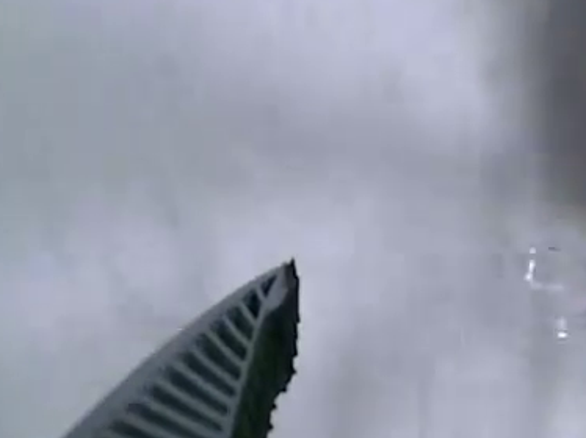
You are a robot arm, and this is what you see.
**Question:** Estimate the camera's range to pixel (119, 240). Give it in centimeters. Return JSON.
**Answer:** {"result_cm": 15.3}

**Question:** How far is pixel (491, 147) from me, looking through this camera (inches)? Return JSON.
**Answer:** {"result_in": 5.4}

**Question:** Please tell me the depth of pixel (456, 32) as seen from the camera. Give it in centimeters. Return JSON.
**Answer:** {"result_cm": 13.1}

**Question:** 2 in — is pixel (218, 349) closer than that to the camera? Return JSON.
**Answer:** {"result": false}

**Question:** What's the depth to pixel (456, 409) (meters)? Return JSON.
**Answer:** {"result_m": 0.157}

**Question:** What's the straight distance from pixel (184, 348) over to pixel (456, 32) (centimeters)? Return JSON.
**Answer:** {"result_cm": 7.6}

